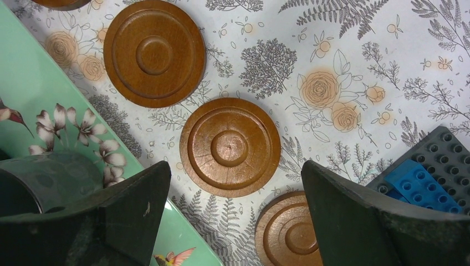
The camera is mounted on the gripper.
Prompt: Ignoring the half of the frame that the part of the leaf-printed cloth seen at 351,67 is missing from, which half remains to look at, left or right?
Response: right

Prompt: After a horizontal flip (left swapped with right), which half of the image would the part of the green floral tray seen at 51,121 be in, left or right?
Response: right

